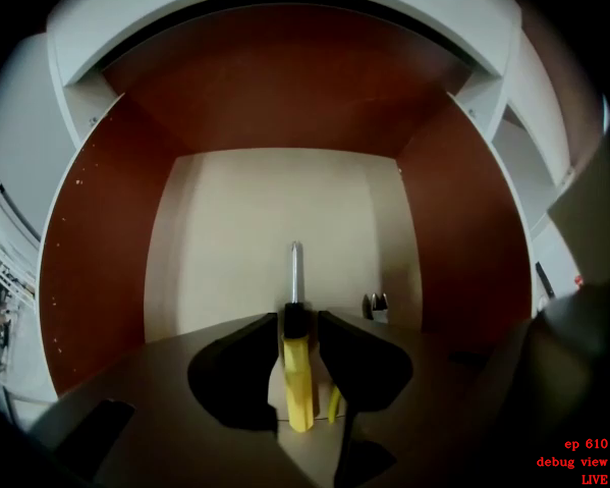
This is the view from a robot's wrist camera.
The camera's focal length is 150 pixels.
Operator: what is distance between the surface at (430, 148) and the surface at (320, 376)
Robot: About 224 mm
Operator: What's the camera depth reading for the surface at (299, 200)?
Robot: About 137 mm
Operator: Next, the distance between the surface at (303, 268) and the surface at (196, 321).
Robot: About 106 mm
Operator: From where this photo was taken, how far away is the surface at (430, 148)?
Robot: About 104 mm
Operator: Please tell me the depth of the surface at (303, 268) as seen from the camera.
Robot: About 123 mm
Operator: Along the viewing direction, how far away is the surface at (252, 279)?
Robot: About 119 mm
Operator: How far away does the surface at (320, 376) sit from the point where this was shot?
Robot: About 107 mm
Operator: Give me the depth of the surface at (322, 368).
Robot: About 105 mm
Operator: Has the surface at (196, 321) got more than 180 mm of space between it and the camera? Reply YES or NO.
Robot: NO
